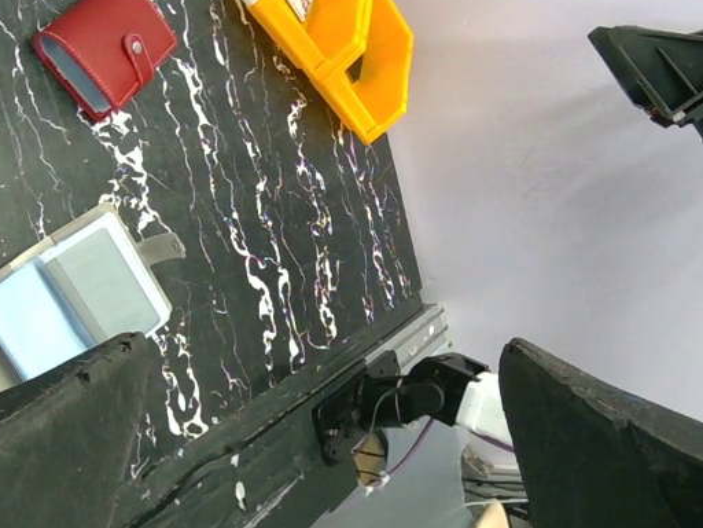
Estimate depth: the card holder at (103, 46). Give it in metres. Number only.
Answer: 0.444
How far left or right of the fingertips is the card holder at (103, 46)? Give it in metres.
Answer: left 0.168
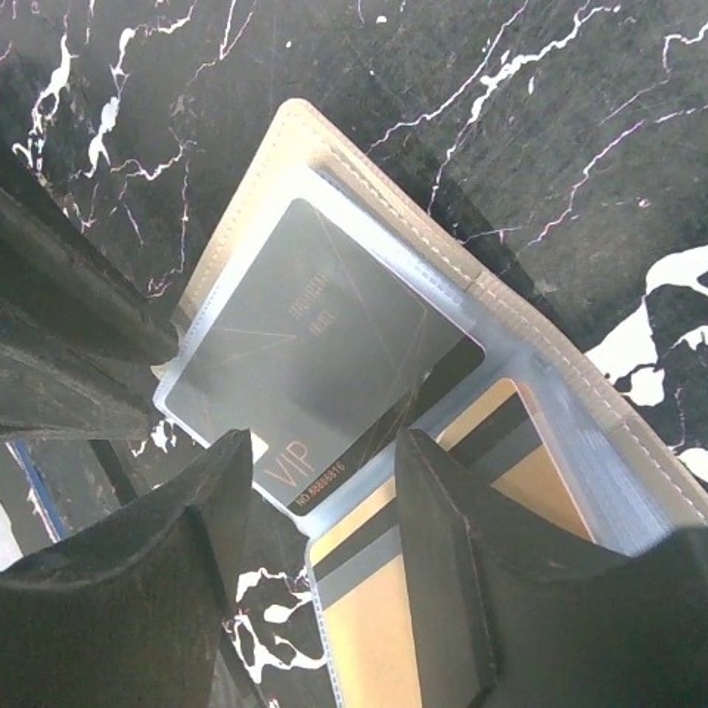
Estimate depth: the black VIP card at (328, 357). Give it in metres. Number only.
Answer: 0.155
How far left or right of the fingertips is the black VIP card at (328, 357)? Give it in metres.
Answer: right 0.007
